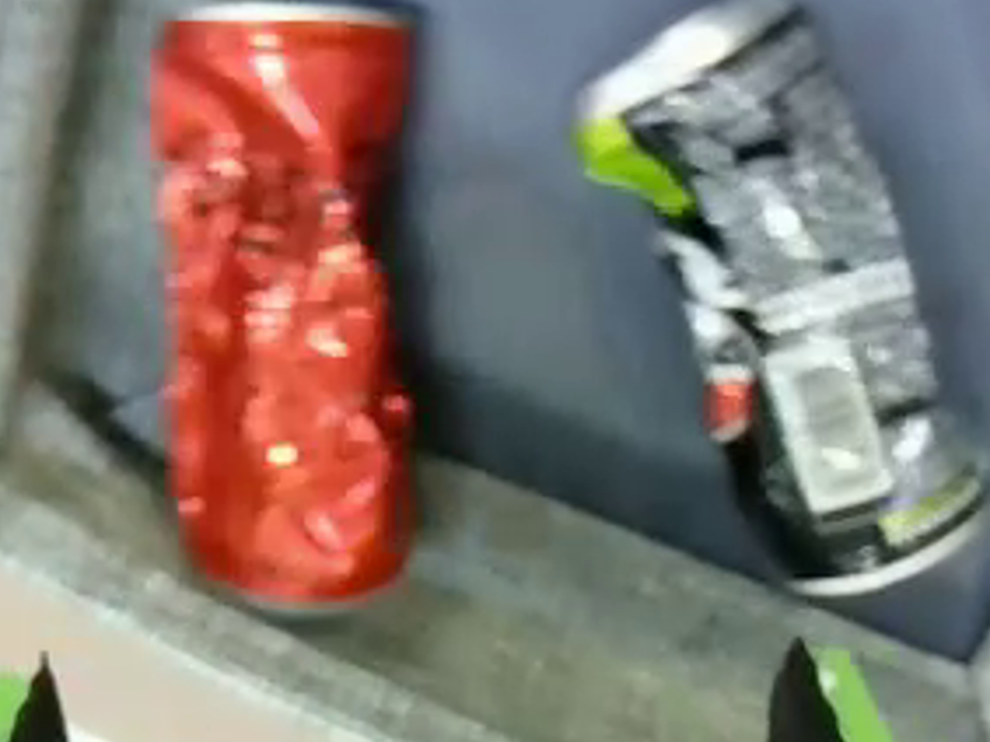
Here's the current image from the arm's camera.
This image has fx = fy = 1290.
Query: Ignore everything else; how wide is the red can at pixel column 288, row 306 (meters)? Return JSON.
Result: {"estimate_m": 0.048}
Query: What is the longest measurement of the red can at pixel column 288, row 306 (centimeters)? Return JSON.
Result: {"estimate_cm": 12.3}
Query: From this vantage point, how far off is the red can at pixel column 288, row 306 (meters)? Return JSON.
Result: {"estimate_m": 0.255}
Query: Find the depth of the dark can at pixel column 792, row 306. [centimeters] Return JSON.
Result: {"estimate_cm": 22.9}
